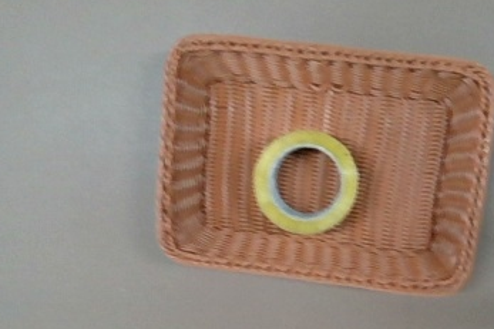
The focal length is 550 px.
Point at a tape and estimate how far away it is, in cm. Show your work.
Position in the image: (288, 218)
Edge pixels: (254, 182), (358, 182)
Size in the image = 358 - 254 = 104 px
Real size ~ 11.2 cm
Distance = focal length * real size / size in the image = 550 * 11.2 / 104 = 59.2 cm
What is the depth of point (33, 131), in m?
0.669
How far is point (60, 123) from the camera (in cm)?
66.5
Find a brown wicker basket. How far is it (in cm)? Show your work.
Position in the image: (414, 116)
Edge pixels: (162, 147), (486, 181)
Size in the image = sqrt((486 - 162)**2 + (181 - 147)**2) = 326 px
Real size ~ 34.5 cm
Distance = focal length * real size / size in the image = 550 * 34.5 / 326 = 58.2 cm
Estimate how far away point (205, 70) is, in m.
0.614
